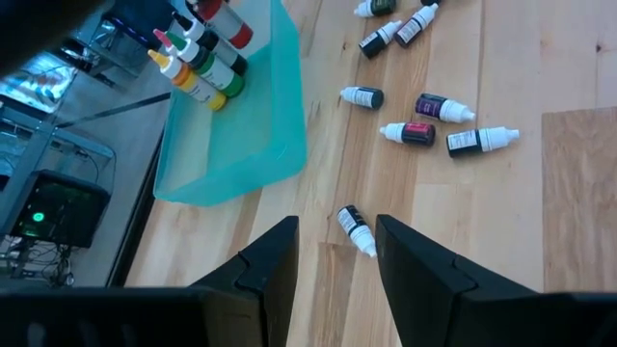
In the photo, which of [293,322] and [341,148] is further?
[341,148]

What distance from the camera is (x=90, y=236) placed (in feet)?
7.809

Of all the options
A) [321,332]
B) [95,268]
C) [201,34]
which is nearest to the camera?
[321,332]

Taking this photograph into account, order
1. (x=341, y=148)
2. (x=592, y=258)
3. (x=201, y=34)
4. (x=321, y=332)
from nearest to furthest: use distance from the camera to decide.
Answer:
(x=592, y=258) < (x=321, y=332) < (x=341, y=148) < (x=201, y=34)

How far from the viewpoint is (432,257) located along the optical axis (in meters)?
0.073

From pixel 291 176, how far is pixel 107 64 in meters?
3.794

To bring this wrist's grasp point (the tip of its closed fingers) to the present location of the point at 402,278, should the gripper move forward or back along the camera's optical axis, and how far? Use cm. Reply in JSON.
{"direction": "back", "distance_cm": 2.8}

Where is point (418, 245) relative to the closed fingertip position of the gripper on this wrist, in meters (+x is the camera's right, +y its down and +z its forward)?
(0.018, -0.001, -0.029)

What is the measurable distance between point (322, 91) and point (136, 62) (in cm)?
362.7

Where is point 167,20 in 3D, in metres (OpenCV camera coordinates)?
(-1.416, -1.544, 3.063)

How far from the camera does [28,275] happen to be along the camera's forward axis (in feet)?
7.639

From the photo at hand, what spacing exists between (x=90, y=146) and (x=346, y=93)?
3126mm

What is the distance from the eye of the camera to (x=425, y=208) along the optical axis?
0.828ft

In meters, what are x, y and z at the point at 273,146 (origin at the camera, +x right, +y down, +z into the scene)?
(-0.035, -0.028, 0.292)

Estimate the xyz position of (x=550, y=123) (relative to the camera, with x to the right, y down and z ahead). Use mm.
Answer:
(174, -38, 224)

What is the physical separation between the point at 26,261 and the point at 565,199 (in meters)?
3.194

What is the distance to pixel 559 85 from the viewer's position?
0.230m

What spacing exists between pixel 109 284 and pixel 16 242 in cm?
251.2

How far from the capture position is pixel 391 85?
0.315 meters

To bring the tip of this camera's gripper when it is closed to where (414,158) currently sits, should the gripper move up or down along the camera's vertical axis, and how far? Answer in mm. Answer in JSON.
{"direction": "up", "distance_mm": 35}

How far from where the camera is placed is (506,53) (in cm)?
26.1

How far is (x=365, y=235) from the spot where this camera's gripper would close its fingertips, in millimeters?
155

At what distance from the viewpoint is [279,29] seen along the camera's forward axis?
37.0 centimetres

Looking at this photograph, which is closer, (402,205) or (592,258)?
(592,258)

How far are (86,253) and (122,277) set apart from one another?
243.1 centimetres

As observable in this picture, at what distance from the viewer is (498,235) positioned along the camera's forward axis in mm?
217

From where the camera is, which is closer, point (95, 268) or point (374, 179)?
point (374, 179)
